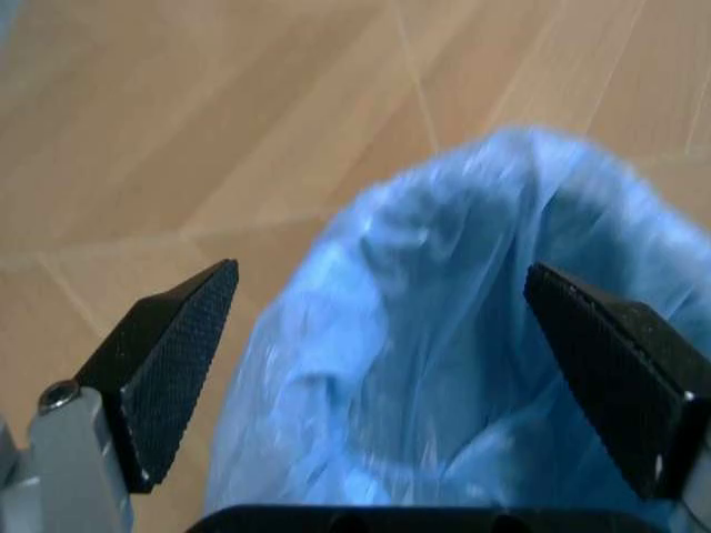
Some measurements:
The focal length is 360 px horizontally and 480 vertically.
1. Which object has the greater depth, the trash bin at (478, 334) or the surface at (169, 281)?
surface at (169, 281)
2. Which object has the greater depth, the surface at (153, 214) or the surface at (490, 150)?
surface at (153, 214)
3. Which object has the greater depth, the surface at (91, 252) or the surface at (222, 91)?
surface at (222, 91)
4. Which object has the greater depth, the surface at (677, 161) or the surface at (638, 228)?
surface at (677, 161)
5. What's the as-the-crow-flies distance from the surface at (677, 161) to the trash bin at (478, 334), in cm?
51.6
